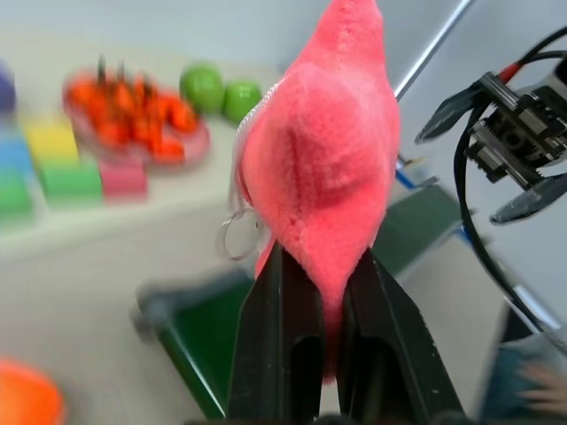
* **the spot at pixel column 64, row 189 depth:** 33.3 cm
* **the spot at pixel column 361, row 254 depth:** 6.8 cm
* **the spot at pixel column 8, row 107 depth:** 34.7 cm
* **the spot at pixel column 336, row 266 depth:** 6.3 cm
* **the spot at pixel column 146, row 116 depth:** 45.0 cm
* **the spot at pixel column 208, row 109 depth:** 55.2 cm
